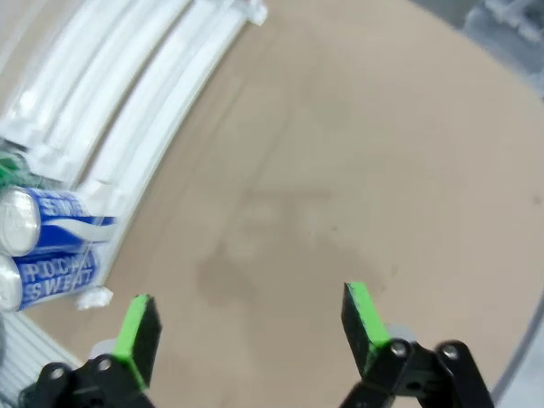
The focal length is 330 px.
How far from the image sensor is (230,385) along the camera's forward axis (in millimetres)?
321

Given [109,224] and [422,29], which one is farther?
[422,29]

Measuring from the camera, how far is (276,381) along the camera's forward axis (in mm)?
320

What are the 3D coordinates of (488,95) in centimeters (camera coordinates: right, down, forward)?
(26.9, -13.5, 33.3)

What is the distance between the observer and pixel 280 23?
33.6 cm

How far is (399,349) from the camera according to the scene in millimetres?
106

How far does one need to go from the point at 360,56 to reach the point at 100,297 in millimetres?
391

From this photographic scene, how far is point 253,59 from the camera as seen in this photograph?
33.4 centimetres

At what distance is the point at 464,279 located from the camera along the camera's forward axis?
1.056 feet

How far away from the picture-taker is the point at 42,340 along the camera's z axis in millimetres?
385

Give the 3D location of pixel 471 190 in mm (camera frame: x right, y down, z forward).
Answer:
(227, -16, 327)

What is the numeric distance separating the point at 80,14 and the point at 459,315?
60.0cm

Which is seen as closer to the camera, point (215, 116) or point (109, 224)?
point (109, 224)

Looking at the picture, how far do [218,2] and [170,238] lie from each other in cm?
27.3

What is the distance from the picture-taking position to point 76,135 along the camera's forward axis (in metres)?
0.324

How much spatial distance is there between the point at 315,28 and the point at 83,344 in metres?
0.459

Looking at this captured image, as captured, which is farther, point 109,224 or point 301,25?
point 301,25

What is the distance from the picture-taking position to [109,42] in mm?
329

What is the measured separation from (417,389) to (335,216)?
0.773 ft

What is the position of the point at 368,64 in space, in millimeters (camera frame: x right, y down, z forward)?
(107, -154, 334)

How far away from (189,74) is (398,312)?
0.338m
